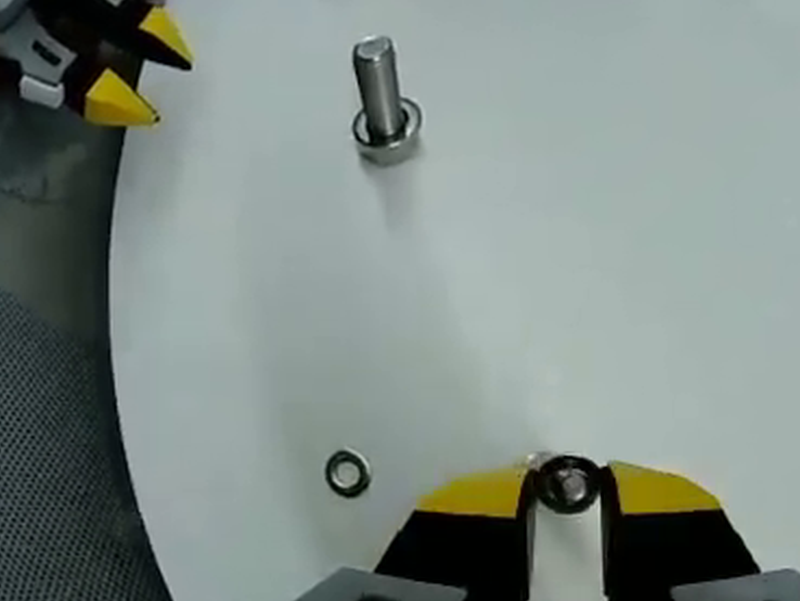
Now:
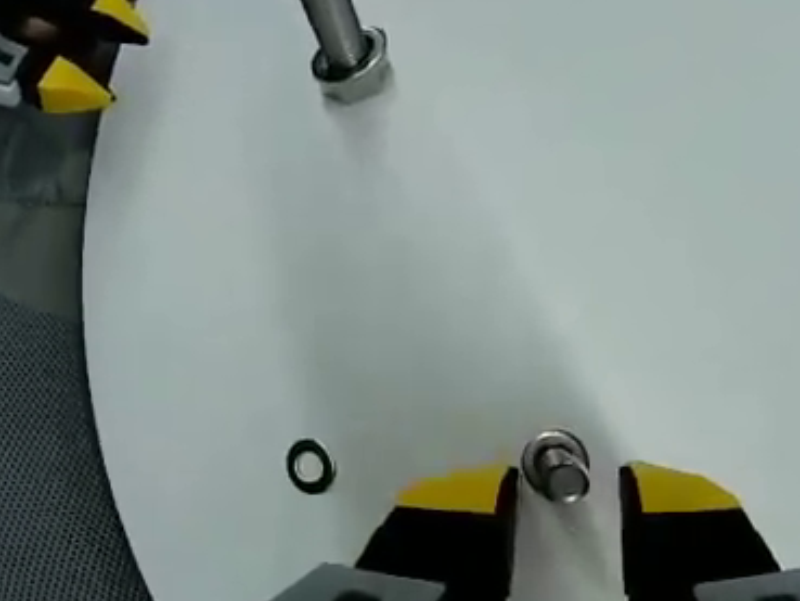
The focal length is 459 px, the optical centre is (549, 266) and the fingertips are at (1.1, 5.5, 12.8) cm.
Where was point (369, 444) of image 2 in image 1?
[399, 452]
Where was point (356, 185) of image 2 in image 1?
[391, 241]
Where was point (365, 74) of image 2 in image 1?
[402, 144]
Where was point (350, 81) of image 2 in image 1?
[387, 148]
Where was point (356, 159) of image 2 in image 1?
[388, 219]
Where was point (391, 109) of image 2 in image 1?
[421, 173]
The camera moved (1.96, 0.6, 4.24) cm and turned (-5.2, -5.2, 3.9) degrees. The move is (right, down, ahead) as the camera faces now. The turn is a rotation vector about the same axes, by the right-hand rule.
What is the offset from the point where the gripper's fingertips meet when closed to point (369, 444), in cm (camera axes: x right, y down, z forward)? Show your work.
Same point in image 1: (399, 452)
Lens distortion: significant, but it mostly cancels in the depth
Without the rotation = (399, 452) rotated by (5.2, 5.2, -3.9) degrees = (459, 409)
Parallax in x = 459 - 369 = 90 px
Pixels from centre = 459 - 549 = -90 px
Depth = (focal length * move right - pixels from centre * move ahead) / parallax = (459 * 1.96 - (-90) * 4.24) / 90 = (899.64 - (-381.6)) / 90 = 1281.24 / 90 = 14.2 cm
Right of the camera ~ -6.3 cm
Down from the camera ~ 6.2 cm
Offset = (right, down, depth) - fingertips = (-6.3, 6.2, 14.2) - (1.1, 5.5, 12.8) = (-7.4, 0.7, 1.4) cm
If I closed now, would that point be between the fingertips? no
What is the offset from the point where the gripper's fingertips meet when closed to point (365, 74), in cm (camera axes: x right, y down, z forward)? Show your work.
Same point in image 1: (402, 144)
Lens distortion: too large to triangulate
Estimated depth ~ 17.6 cm
Right of the camera ~ -8.1 cm
Down from the camera ~ -8.4 cm
Offset = (right, down, depth) - fingertips = (-8.1, -8.4, 17.6) - (1.1, 5.5, 12.8) = (-9.2, -13.9, 4.8) cm
If I closed now, would that point be between the fingertips? no
